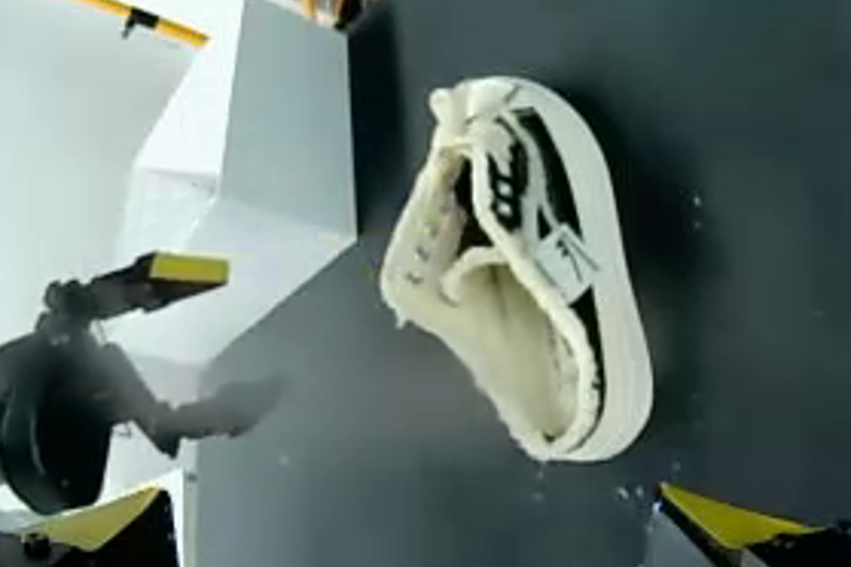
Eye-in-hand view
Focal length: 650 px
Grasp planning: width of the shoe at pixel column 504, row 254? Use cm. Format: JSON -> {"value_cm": 14}
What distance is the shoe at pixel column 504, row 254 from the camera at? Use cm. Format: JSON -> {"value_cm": 31}
